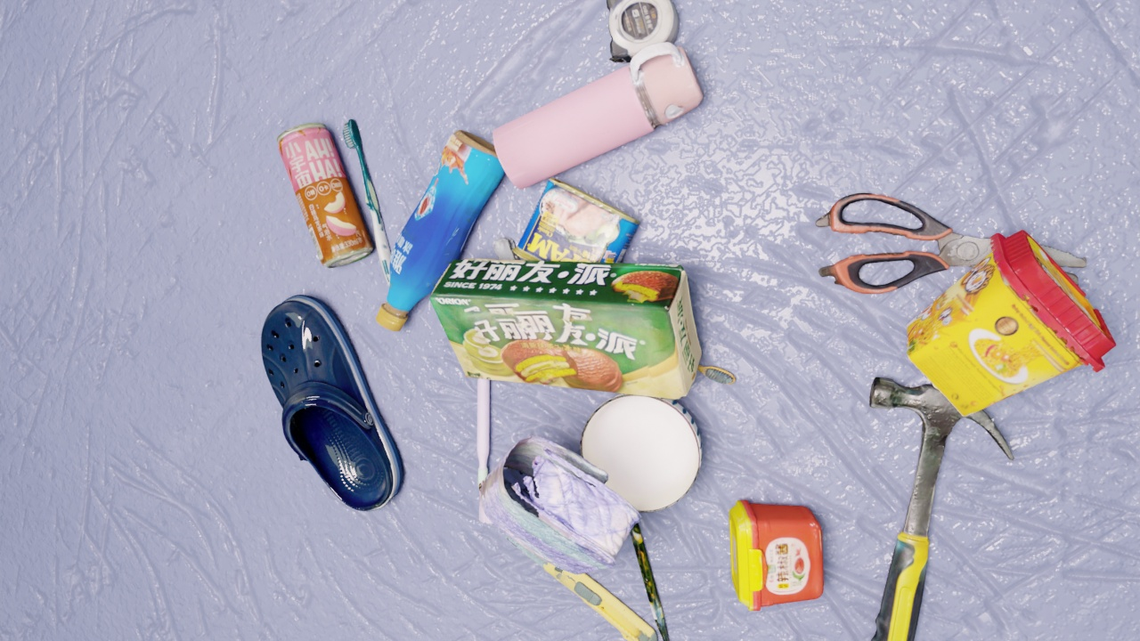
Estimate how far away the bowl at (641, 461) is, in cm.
80.3
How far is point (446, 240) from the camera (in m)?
0.809
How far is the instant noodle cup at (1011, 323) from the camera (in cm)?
68.1
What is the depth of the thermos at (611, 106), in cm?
77.2
